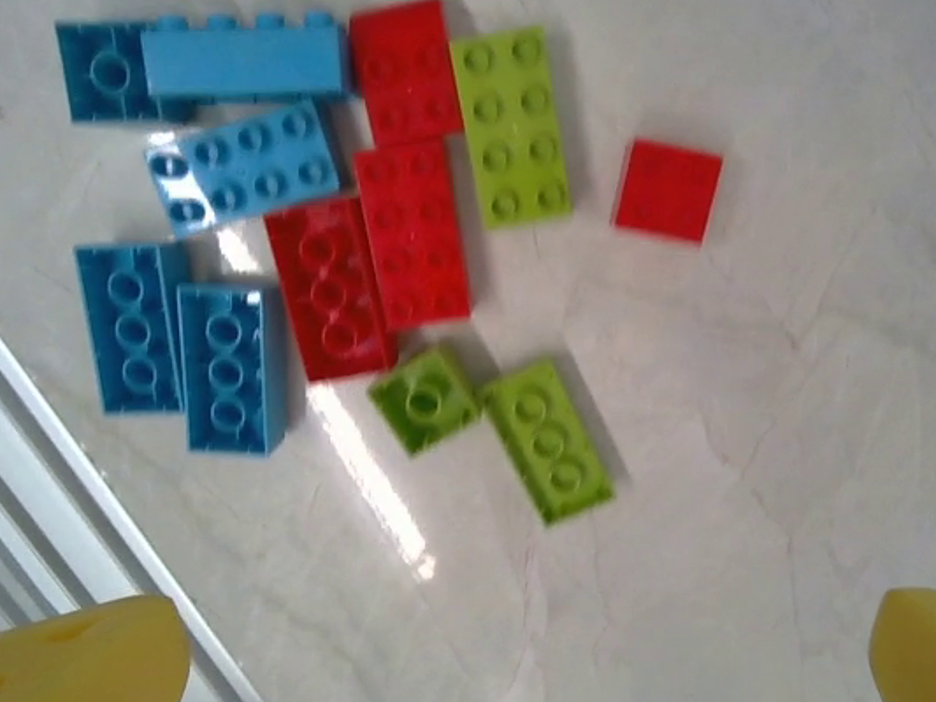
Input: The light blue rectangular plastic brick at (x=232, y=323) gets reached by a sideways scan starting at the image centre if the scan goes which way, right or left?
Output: left
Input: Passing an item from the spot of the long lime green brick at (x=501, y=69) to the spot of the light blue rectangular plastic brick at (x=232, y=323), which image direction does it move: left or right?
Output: left
